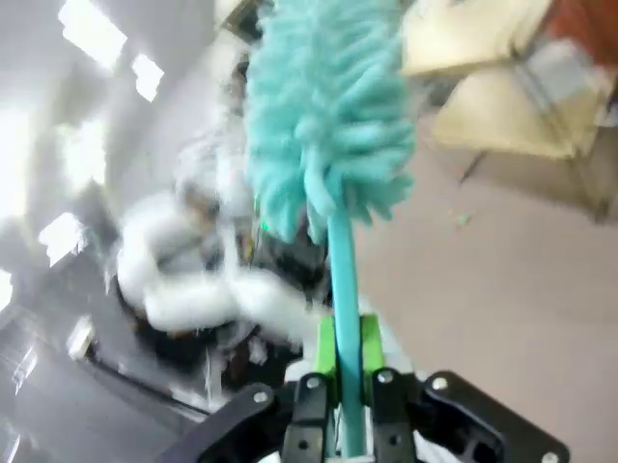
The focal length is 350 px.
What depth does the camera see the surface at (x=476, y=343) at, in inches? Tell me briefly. Estimated at 21.6 inches.
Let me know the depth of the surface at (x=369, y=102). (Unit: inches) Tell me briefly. The surface at (x=369, y=102) sits about 5.4 inches away.
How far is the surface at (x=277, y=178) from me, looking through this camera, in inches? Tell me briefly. The surface at (x=277, y=178) sits about 5.9 inches away.
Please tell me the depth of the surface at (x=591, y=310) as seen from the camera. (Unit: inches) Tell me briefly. I'd say 14.9 inches.
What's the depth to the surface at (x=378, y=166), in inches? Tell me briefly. About 5.3 inches from the camera.
